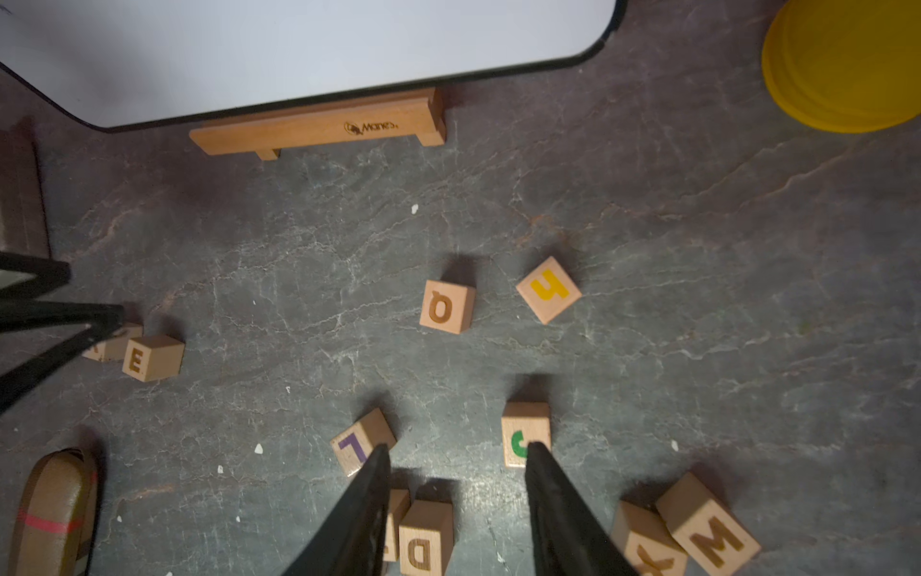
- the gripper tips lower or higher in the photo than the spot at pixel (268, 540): higher
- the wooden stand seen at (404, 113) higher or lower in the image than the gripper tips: higher
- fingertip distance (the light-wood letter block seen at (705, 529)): 0.173 m
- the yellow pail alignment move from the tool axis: right 0.181 m; up 0.116 m
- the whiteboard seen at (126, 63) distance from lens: 0.218 m
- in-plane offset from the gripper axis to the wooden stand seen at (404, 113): left 0.033 m; up 0.086 m
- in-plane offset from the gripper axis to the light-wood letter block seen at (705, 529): right 0.135 m; down 0.102 m
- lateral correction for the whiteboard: left 0.225 m
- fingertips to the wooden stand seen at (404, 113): 0.182 m
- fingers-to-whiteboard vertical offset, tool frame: up 0.114 m
